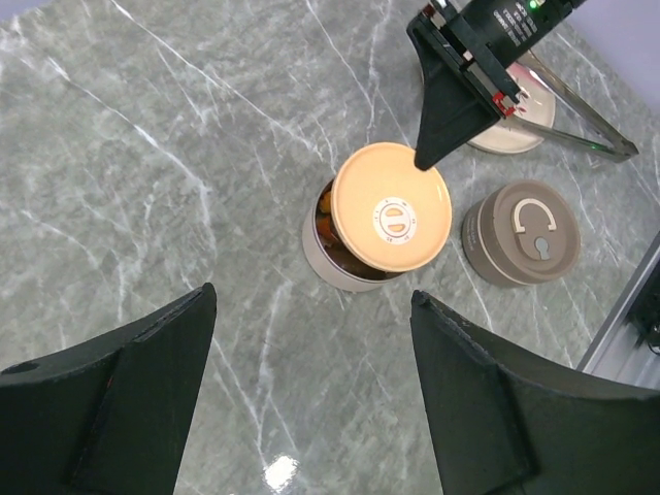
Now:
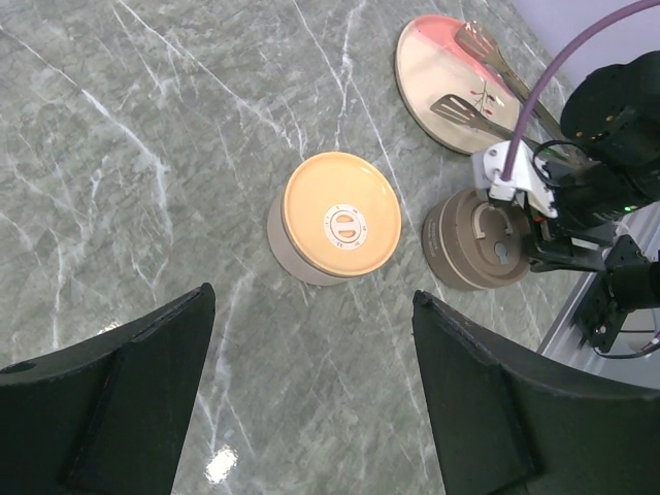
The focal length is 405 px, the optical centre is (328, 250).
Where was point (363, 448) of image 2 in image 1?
[404, 448]
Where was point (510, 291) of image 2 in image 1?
[555, 289]
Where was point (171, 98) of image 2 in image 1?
[211, 125]
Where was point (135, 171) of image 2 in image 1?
[182, 194]
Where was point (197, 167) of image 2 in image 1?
[236, 186]
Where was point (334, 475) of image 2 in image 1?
[376, 475]
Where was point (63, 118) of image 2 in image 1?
[119, 151]
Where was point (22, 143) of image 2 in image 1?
[87, 177]
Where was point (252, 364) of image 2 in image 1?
[293, 367]
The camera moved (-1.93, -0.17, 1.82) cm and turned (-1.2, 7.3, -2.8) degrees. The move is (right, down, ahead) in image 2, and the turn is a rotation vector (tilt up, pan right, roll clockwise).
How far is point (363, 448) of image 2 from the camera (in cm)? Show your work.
Match in image 1: (404, 448)
Lens distortion: small
Corrected for the turn = (404, 448) rotated by (1.2, -7.3, 2.8) degrees = (342, 437)
Shift in x = 342 − 363 = -21 px
Pixels from centre = 342 − 328 = 14 px
Depth = (focal length × move right − pixels from centre × move ahead) / shift = (405 × (-1.93) − 14 × 1.82) / (-21) = (-781.65 − 25.48) / (-21) = -807.13 / (-21) = 38.4 cm
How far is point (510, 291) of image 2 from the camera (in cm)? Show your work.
Match in image 1: (555, 289)
Lens distortion: small
Corrected for the turn = (555, 289) rotated by (1.2, -7.3, 2.8) degrees = (489, 288)
Shift in x = 489 − 510 = -21 px
Pixels from centre = 489 − 328 = 161 px
Depth = (focal length × move right − pixels from centre × move ahead) / shift = (405 × (-1.93) − 161 × 1.82) / (-21) = (-781.65 − 293.02) / (-21) = -1074.67 / (-21) = 51.2 cm
